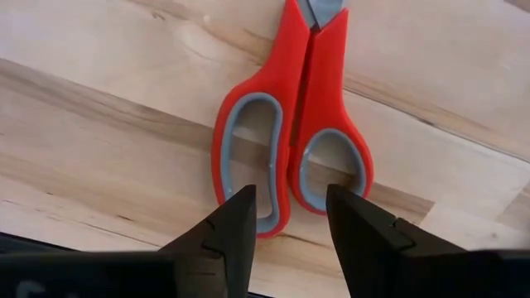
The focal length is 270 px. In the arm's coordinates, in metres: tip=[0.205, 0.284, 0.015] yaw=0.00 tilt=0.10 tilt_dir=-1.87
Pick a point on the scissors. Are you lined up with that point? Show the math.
Scissors: pixel (291, 124)
Spot straight below the gripper: (295, 175)
Error right in the picture ≈ -0.002 m
Error up in the picture ≈ 0.024 m
Picture right, in the arm's axes = (cos(yaw), sin(yaw)) = (cos(0.00), sin(0.00)) = (1.000, 0.000)
Picture up, in the arm's axes = (-sin(yaw), cos(yaw)) = (0.000, 1.000)
Move = error right · picture right + error up · picture up = -0.002 · (1.000, 0.000) + 0.024 · (0.000, 1.000) = (-0.002, 0.024) m
Goal = tip + move = (0.205, 0.284) + (-0.002, 0.024) = (0.203, 0.308) m
Length of the move = √((-0.002)² + 0.024²) = 0.024 m
Lined up (within 0.02 m)? 0.024 ≥ 0.02, so no
